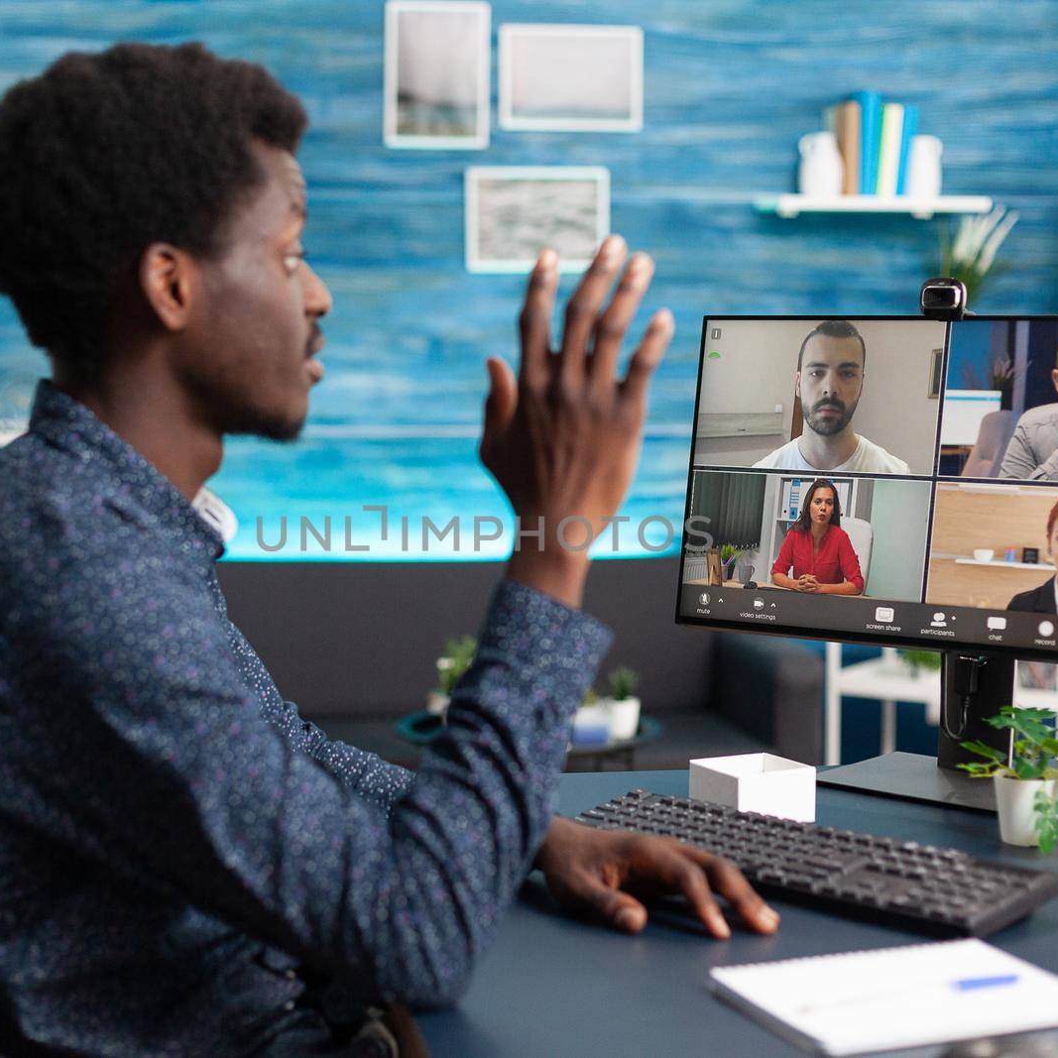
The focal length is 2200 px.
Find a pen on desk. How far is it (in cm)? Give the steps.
Position in the image: (903, 991)
Opposite edges: (800, 1007), (1019, 976)
Size in the image = √((1019 - 800)² + (1007 - 976)²) = 221 px
Physical size ≈ 16.1 cm
Distance from the camera = focal length · physical size / size in the image = 2200 · 16.1 / 221 = 160.3 cm
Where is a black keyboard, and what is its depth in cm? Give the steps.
Position in the image: (842, 867)
Opposite edges: (584, 814), (1056, 895)
Size in the image = √((1056 - 584)² + (895 - 814)²) = 479 px
Physical size ≈ 38.9 cm
Distance from the camera = focal length · physical size / size in the image = 2200 · 38.9 / 479 = 178.7 cm
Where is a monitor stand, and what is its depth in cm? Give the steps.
Position in the image: (954, 729)
Opposite edges: (889, 796), (1014, 669)
Size in the image = √((1014 - 889)² + (796 - 669)²) = 178 px
Physical size ≈ 17.4 cm
Distance from the camera = focal length · physical size / size in the image = 2200 · 17.4 / 178 = 215.1 cm
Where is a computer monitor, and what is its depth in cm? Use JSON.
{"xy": [957, 492], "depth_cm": 207.7}
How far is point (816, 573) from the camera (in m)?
2.14
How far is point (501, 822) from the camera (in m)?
1.58
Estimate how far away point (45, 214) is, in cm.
165.8
